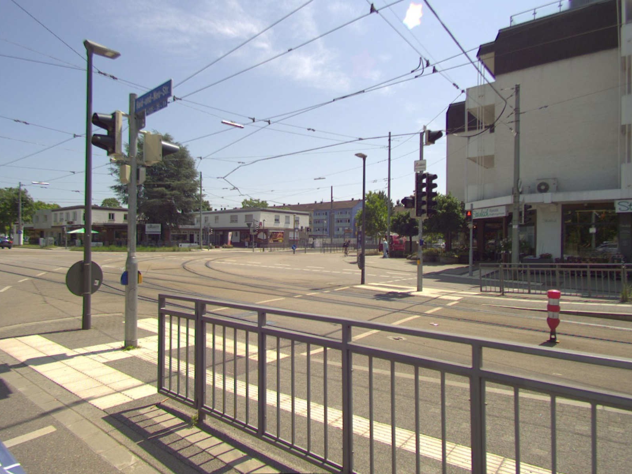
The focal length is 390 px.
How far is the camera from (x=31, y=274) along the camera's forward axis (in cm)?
1484

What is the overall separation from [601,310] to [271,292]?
769cm

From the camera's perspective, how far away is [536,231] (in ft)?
66.2

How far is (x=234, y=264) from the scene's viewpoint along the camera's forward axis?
75.2 ft

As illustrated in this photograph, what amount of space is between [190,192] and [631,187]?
57.0 metres

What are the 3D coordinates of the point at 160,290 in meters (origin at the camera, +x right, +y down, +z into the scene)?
(-4.48, 1.51, 11.08)

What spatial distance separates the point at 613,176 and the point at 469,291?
11.5 m

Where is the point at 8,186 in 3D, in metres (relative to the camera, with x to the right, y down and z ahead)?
(-61.23, -9.72, 74.94)

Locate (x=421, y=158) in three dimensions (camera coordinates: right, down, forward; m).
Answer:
(3.32, -2.42, 12.71)

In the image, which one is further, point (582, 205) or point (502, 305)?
point (582, 205)

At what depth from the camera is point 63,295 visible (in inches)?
376

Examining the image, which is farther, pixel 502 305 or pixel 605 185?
pixel 605 185

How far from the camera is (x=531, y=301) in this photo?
10063mm

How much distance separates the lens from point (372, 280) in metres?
15.5

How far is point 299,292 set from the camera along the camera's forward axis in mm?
11302

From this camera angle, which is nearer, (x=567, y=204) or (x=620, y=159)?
(x=620, y=159)

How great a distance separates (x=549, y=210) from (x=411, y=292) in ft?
39.6

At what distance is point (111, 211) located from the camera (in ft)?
230

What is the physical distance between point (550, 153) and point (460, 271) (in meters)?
6.95

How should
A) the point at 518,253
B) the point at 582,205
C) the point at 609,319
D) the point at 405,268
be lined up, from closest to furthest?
the point at 609,319
the point at 518,253
the point at 582,205
the point at 405,268

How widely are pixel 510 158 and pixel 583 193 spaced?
164 inches

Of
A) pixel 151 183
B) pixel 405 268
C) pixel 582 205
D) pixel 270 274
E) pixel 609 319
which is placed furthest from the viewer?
pixel 151 183

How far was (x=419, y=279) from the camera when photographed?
54.8 feet
